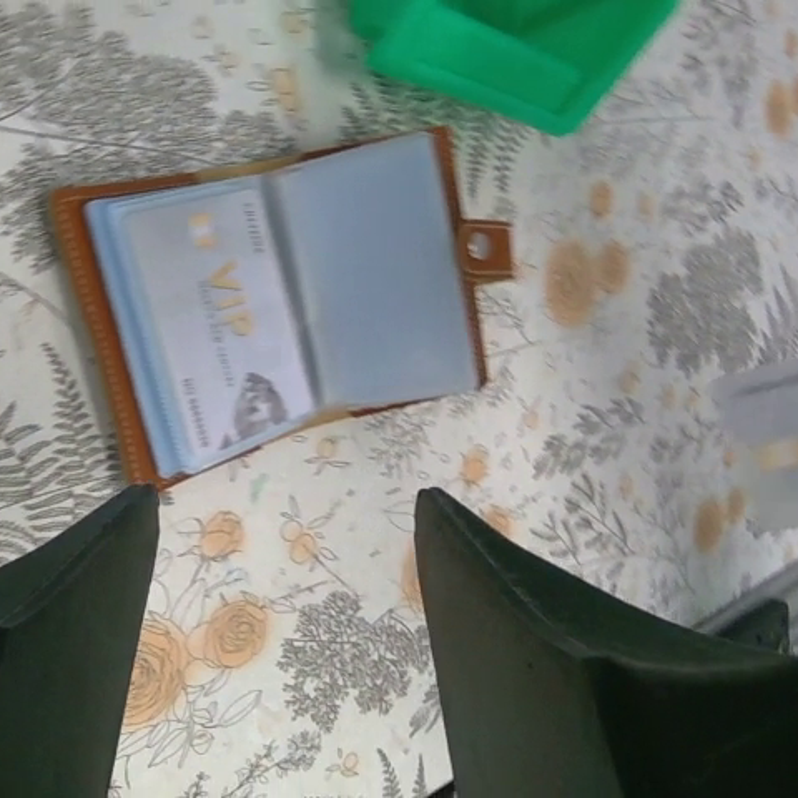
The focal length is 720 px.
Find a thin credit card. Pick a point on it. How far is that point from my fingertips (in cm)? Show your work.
Where the fingertips would meet: at (287, 496), depth: about 14.9 cm
Thin credit card: at (193, 231), depth: about 24.4 cm
Forward = object depth - fingertip depth = 24.4 - 14.9 = 9.5 cm
Right of the fingertips: about -3.3 cm
Down from the fingertips: about -7.8 cm
Distance = sqrt(forward^2 + right^2 + down^2) = sqrt(9.5^2 + (-3.3)^2 + (-7.8)^2) = 12.7 cm
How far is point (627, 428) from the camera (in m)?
0.420
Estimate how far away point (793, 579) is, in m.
0.563
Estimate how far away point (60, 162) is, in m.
0.230
